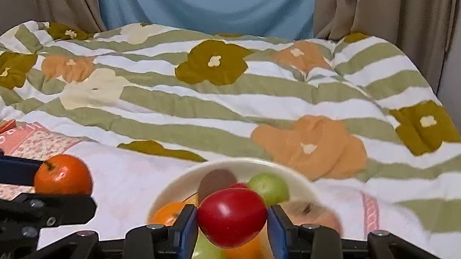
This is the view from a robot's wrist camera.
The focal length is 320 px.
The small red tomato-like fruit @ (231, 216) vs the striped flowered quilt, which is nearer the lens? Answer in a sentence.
Between the small red tomato-like fruit @ (231, 216) and the striped flowered quilt, the one that comes first in depth is the small red tomato-like fruit.
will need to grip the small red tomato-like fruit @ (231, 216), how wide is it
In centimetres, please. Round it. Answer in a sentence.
A grasp on the small red tomato-like fruit @ (231, 216) requires a jaw opening of about 3 centimetres.
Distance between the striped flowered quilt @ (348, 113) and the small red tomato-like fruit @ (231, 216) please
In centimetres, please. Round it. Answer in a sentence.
The actual distance between the striped flowered quilt @ (348, 113) and the small red tomato-like fruit @ (231, 216) is close to 74 centimetres.
